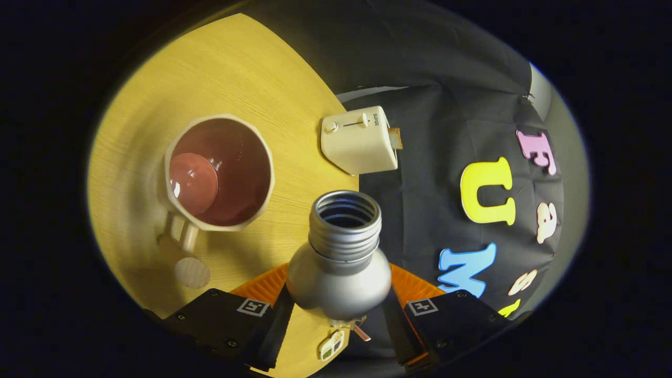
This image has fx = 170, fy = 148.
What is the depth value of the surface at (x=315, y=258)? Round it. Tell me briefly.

8 centimeters or so.

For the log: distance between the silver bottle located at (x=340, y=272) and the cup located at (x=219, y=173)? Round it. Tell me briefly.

That's roughly 17 centimeters.

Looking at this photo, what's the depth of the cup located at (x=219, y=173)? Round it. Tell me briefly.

Depth: 16 centimeters.

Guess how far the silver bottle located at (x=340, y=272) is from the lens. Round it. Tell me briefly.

Estimated at 8 centimeters.

